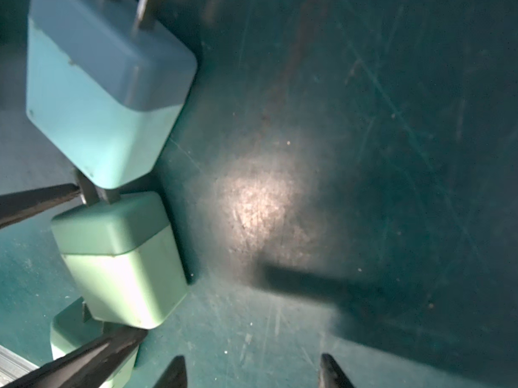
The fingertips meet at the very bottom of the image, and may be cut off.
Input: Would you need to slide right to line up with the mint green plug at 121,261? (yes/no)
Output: no
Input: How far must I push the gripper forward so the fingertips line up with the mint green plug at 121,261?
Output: 2.1 centimetres
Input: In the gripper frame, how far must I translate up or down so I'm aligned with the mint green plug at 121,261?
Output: 3.0 centimetres up
